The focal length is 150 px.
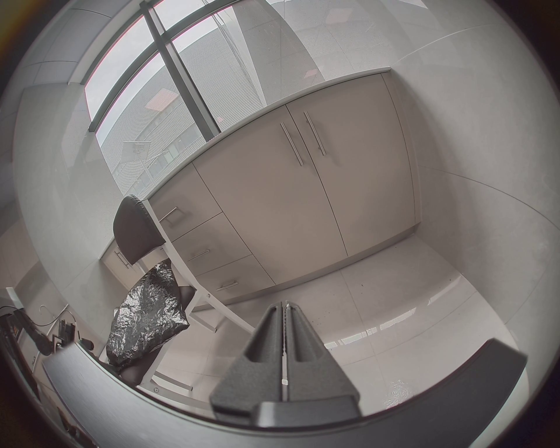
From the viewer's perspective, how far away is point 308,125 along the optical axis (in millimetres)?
427

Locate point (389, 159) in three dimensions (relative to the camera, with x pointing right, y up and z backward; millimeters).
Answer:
(405, 241, -459)

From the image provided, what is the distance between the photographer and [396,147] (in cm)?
43.7

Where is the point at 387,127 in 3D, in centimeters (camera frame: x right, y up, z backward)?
(38.3, 34.4, -40.8)

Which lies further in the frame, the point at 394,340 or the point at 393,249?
the point at 393,249

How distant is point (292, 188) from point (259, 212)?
0.495 ft

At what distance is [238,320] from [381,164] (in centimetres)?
84.2

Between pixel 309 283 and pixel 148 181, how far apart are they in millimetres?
1401

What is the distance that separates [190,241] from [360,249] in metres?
0.77

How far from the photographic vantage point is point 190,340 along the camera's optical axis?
75.1cm

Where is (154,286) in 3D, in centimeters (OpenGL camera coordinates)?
(-42.4, -20.9, -39.7)

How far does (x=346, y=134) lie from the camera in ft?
1.42

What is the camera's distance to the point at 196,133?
80.1cm

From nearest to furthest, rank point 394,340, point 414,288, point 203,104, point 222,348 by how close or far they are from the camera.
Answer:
point 394,340 < point 414,288 < point 222,348 < point 203,104

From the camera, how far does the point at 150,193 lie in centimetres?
50.5

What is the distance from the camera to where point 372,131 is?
422mm

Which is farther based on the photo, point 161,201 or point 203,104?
point 203,104

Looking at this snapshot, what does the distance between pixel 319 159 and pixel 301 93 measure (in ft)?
0.73

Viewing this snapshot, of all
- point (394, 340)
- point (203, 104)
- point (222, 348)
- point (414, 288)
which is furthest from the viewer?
point (203, 104)

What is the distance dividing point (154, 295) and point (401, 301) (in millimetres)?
892

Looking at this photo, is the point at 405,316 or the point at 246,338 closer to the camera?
the point at 405,316

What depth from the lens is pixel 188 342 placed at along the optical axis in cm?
73.9

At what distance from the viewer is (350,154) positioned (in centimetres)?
46.2
